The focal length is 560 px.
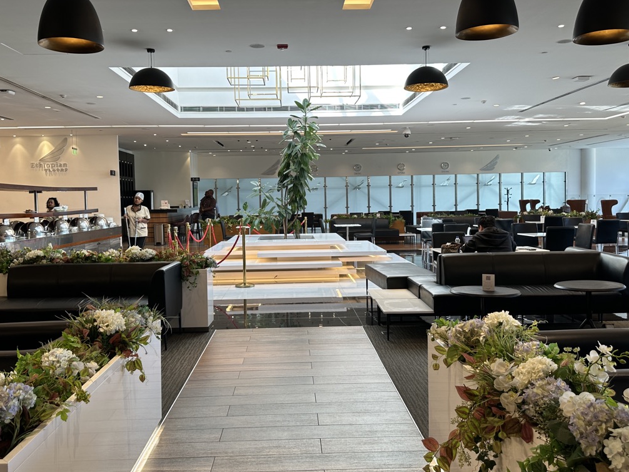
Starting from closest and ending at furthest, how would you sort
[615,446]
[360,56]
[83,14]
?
[615,446]
[83,14]
[360,56]

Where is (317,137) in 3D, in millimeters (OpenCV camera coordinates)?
(56, -1990, 11311)

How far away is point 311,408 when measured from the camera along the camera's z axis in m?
4.14

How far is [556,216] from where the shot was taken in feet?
48.1

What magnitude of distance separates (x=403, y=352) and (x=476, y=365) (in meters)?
3.44

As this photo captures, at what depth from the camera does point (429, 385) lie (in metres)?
3.34

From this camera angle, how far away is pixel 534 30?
688 centimetres

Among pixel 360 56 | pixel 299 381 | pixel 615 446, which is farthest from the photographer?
pixel 360 56

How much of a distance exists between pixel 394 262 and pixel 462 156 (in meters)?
16.9

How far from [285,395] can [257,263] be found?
19.5 feet

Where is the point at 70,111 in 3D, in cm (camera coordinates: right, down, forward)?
(-546, -279, 1248)

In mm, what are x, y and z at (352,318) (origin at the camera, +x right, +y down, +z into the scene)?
(487, 1050, 7117)

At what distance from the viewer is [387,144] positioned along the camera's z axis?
2104cm

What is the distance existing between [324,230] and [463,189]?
8347mm

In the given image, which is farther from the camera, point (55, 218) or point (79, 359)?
point (55, 218)

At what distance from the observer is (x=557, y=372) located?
1.89m

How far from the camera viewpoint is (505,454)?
6.65 feet

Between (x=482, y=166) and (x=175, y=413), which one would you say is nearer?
(x=175, y=413)

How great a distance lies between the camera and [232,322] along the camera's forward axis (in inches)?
280

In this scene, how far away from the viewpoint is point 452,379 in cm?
279

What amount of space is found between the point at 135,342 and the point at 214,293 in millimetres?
5473

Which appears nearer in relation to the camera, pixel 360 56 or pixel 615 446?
pixel 615 446

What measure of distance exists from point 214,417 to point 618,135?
1984 centimetres
